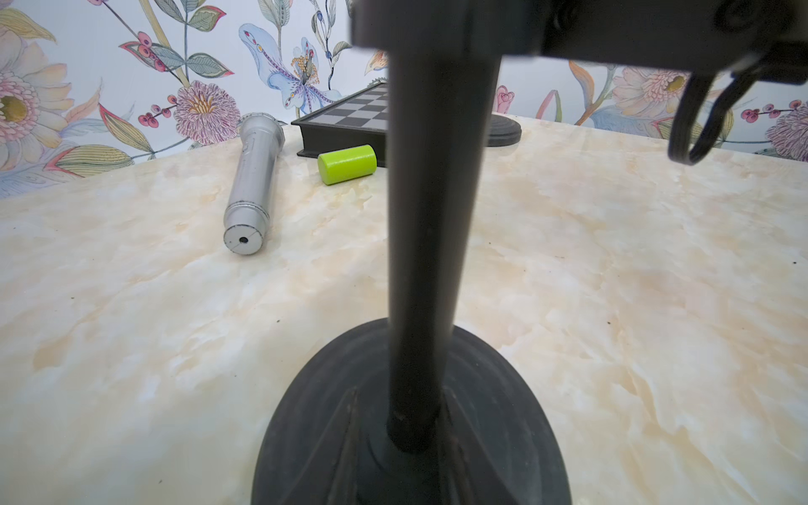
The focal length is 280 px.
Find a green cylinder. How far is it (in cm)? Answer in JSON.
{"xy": [349, 163], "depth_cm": 30.4}
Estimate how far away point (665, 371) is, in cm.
14.6
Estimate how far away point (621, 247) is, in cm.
22.8
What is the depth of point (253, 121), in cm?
33.3
